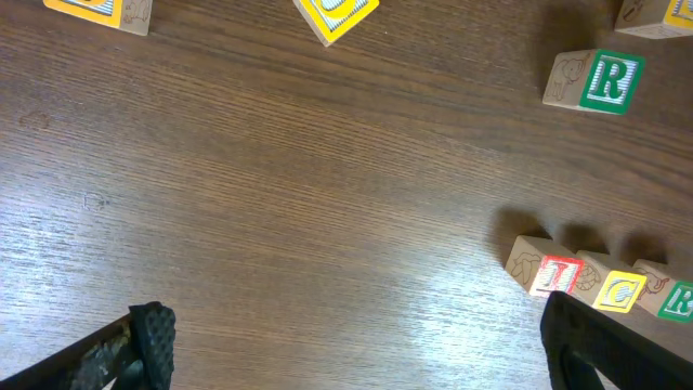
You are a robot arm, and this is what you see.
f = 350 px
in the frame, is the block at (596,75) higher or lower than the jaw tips higher
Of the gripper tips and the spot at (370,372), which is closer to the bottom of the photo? the spot at (370,372)
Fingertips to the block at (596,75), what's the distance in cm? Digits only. 18.9
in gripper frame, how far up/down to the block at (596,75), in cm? up 4.8
